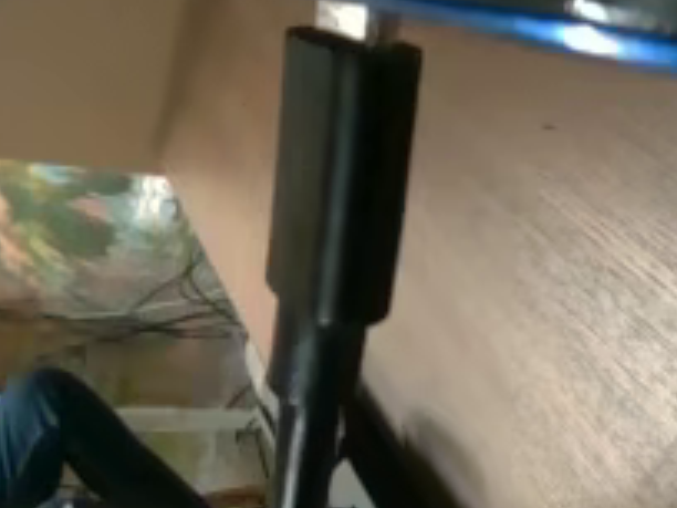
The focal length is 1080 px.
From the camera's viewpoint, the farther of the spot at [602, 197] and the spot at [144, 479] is the spot at [144, 479].
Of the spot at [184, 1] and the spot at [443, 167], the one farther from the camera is the spot at [184, 1].
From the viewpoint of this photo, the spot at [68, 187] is 2614mm away.
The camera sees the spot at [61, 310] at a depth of 2705mm.
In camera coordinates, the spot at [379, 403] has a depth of 509mm.
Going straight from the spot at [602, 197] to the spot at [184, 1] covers 554mm.
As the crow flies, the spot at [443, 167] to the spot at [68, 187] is 2259mm.
